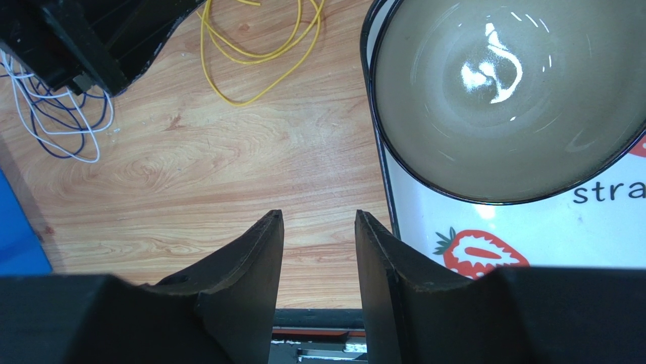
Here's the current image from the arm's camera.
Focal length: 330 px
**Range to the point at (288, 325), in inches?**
13.8 in.

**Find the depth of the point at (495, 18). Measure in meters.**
0.189 m.

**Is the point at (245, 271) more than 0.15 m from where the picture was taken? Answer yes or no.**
No.

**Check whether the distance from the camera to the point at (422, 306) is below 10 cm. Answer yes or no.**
Yes.

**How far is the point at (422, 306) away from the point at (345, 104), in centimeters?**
21.6 cm.

